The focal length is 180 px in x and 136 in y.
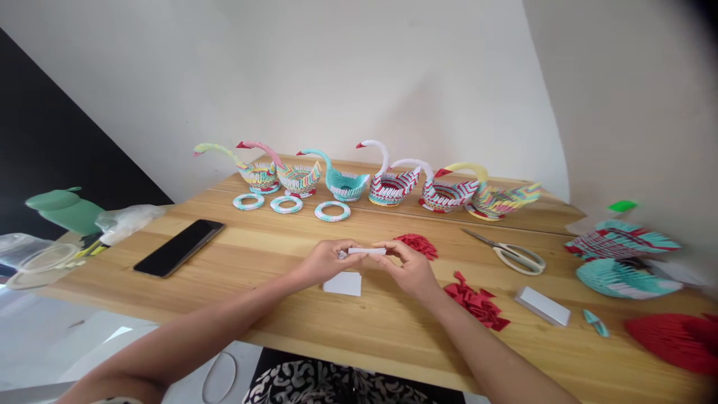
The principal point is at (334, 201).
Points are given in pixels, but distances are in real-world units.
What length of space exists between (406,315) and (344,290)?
11.1 cm

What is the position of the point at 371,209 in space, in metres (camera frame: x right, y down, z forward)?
(0.113, 0.033, 0.541)

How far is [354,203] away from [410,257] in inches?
13.81

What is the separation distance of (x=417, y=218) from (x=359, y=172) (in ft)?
1.211

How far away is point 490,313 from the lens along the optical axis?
297 mm

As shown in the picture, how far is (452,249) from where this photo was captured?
0.407m

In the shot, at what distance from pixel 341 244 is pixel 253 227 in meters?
0.264

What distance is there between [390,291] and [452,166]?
0.407 meters

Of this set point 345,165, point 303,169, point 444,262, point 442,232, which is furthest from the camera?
point 345,165

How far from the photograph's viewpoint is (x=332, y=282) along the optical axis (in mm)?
311

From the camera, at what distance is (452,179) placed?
0.586 meters

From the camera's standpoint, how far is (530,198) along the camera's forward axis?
45.2cm

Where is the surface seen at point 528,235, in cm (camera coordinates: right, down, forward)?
(50.1, 11.7, 45.6)

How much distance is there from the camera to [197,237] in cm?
52.1

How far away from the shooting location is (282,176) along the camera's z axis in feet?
1.704

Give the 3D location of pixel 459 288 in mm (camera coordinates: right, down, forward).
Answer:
(228, 213, 322)

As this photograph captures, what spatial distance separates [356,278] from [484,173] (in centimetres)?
46.1

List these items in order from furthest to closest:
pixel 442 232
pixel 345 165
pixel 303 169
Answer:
pixel 345 165
pixel 303 169
pixel 442 232

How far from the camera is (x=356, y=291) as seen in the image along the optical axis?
296 mm

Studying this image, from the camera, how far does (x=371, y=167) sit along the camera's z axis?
746 mm

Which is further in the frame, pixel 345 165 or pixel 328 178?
pixel 345 165

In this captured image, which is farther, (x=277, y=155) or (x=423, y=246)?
(x=277, y=155)
